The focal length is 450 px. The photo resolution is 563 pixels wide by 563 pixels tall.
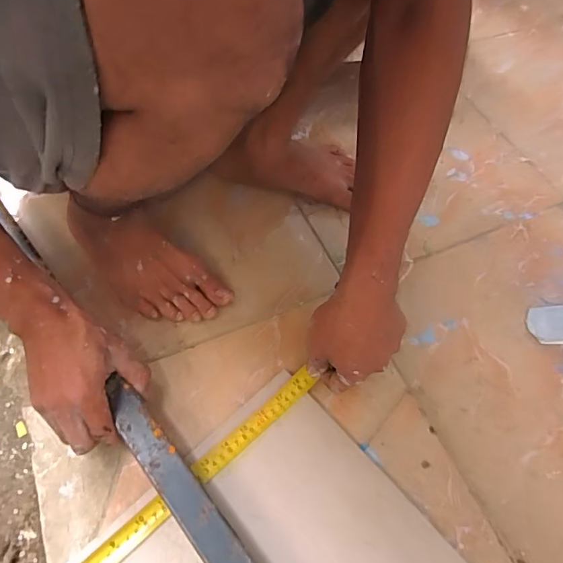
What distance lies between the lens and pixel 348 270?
405 mm

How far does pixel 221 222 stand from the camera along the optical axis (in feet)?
2.033

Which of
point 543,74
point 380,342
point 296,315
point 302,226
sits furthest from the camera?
point 543,74

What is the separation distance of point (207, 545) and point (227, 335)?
22.3 centimetres

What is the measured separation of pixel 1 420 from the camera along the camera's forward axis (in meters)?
0.469

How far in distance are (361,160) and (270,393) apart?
270 mm

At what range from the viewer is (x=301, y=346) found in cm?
53.7

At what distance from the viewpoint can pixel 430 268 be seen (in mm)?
630

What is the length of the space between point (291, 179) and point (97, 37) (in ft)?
1.406

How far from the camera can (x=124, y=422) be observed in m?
0.423

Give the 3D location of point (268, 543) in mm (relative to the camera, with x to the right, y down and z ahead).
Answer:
(-13, 245, 437)

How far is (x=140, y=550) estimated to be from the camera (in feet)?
1.382

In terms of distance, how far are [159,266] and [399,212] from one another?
0.925 feet

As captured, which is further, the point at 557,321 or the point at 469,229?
the point at 469,229

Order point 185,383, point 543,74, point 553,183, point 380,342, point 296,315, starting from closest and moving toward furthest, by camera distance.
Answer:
1. point 380,342
2. point 185,383
3. point 296,315
4. point 553,183
5. point 543,74

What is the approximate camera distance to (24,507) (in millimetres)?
437

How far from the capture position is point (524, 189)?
72.2cm

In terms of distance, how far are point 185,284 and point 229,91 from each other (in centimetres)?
34.5

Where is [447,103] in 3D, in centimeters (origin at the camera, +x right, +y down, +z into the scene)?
(13.3, -14.4, 36.0)

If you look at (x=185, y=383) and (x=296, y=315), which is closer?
(x=185, y=383)

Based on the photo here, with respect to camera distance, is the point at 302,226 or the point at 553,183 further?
the point at 553,183

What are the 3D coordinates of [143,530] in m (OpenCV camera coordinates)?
(-0.130, 0.232, 0.429)

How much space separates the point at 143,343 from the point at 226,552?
0.235m
